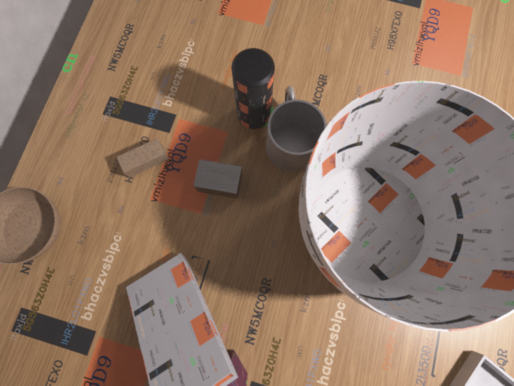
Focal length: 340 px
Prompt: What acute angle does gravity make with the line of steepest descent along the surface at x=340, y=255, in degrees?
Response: 90

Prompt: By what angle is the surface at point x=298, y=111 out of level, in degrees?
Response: 90

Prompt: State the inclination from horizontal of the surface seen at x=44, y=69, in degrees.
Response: 90

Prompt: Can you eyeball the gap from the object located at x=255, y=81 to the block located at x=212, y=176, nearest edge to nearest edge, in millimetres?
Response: 72

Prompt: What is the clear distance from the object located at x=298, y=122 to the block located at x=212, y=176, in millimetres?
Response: 48

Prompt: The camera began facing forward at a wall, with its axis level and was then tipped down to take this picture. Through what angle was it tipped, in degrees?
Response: 78

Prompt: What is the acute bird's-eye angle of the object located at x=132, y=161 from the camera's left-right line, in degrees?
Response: 27

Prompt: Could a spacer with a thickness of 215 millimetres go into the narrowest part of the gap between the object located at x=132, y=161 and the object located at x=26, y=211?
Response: no

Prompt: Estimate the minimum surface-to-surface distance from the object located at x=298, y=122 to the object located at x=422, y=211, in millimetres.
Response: 13

